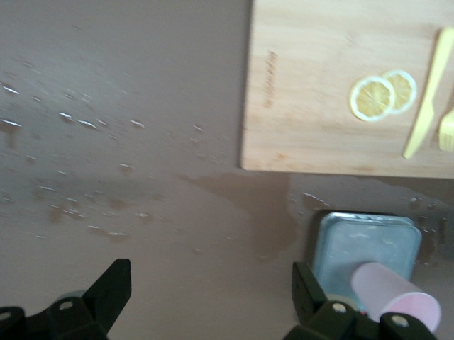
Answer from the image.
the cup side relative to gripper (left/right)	right
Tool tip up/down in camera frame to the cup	down
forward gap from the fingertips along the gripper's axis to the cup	16.2 centimeters
